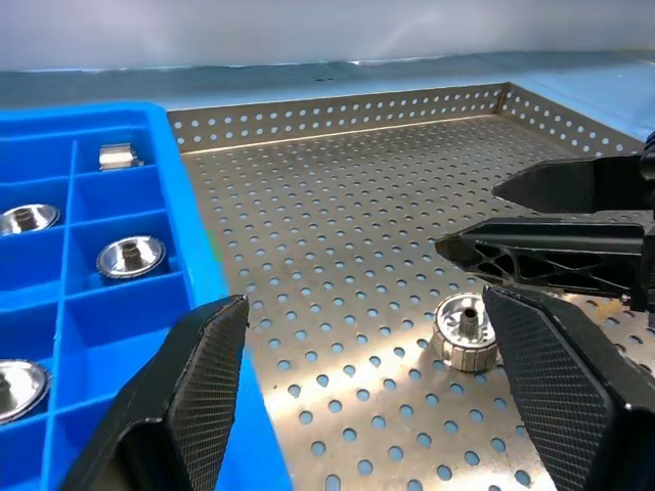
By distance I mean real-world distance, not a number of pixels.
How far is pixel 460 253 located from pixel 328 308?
9.0 centimetres

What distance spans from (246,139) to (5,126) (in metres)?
0.19

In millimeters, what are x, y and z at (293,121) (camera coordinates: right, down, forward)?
(-34, -126, 402)

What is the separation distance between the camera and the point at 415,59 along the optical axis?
627 millimetres

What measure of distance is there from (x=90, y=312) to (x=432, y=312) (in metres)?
0.18

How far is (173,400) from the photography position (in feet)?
0.20

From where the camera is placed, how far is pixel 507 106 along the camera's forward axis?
489 mm

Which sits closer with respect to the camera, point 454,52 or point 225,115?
point 225,115

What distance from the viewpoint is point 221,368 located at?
0.08 metres

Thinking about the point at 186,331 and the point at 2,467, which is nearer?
the point at 186,331

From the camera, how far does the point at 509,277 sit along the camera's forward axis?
6.46 inches

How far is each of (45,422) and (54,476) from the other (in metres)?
0.02

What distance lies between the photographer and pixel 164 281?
18.6cm

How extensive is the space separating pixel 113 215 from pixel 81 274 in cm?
6.6

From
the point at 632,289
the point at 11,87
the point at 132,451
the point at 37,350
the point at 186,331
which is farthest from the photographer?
the point at 11,87

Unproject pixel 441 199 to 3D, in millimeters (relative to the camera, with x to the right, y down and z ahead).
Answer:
(96, -40, 341)

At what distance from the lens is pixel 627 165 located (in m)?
0.19

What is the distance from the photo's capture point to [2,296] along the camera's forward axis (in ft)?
0.69

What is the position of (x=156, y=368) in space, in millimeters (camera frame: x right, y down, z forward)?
(-30, 21, 69)

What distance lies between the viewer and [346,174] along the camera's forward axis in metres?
0.36

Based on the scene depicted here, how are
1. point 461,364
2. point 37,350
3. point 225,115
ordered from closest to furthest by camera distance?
1. point 37,350
2. point 461,364
3. point 225,115

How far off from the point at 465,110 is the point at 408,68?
162mm

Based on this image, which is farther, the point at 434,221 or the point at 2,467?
the point at 434,221
